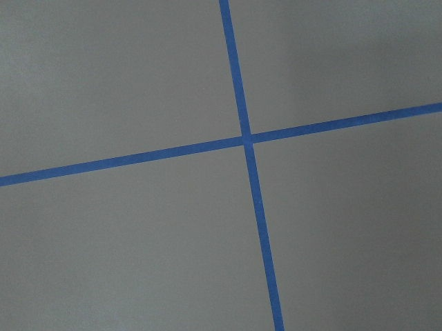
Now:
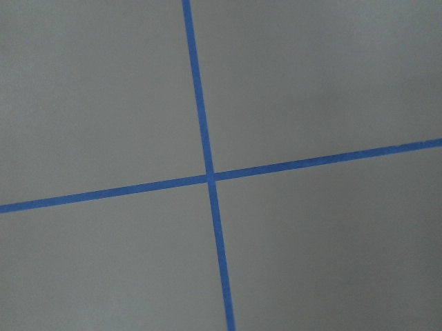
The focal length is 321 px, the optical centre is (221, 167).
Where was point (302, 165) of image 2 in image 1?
[352, 123]
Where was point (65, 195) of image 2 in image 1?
[81, 162]
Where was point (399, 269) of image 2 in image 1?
out of view
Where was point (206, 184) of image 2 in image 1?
[242, 146]
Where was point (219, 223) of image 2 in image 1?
[258, 191]
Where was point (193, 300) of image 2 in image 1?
[229, 278]
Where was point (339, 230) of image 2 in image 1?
[394, 197]
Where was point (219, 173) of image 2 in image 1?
[257, 134]
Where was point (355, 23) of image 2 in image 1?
out of view
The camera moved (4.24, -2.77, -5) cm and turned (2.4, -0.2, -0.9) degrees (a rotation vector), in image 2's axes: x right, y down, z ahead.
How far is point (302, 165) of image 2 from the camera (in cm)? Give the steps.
Match in image 1: (352, 123)
Lens distortion: small
With the camera's turn undone = (352, 123) rotated by (-2.4, 0.2, 0.9) degrees = (353, 139)
Shift in x = 353 - 302 = 51 px
Pixels from centre = 353 - 221 = 132 px
Depth = (focal length · move right - pixels from centre · move ahead) / shift = (321 · 4.24 - 132 · (-5)) / 51 = (1361.04 - (-660)) / 51 = 2021.04 / 51 = 39.6 cm
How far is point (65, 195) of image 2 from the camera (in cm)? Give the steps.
Match in image 1: (81, 162)
Lens distortion: small
With the camera's turn undone = (81, 162) rotated by (-2.4, 0.2, 0.9) degrees = (82, 173)
Shift in y = 173 - 195 = -22 px
Pixels from centre = 173 - 167 = 6 px
Depth = (focal length · move down - pixels from centre · move ahead) / shift = (321 · (-2.77) - 6 · (-5)) / (-22) = (-889.17 - (-30)) / (-22) = -859.17 / (-22) = 39.1 cm
